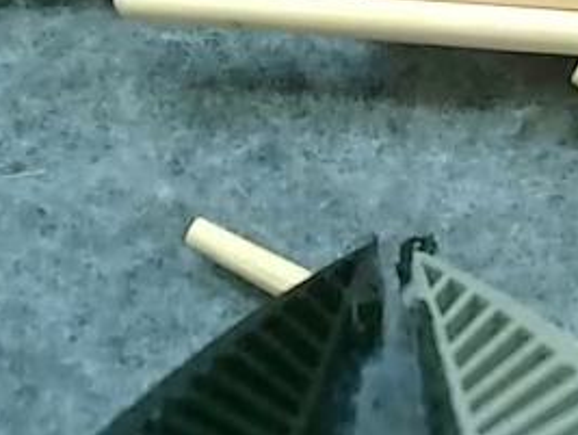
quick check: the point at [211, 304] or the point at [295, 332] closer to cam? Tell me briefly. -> Should be the point at [295, 332].
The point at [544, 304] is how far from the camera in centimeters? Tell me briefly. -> Estimated at 13.2 centimetres.
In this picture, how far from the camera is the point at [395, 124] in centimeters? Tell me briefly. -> 13.6 centimetres.
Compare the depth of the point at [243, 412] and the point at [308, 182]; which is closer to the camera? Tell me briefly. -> the point at [243, 412]
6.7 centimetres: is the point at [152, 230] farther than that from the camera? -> Yes.
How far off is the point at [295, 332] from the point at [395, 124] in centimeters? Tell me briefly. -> About 3.8 centimetres, straight-line.
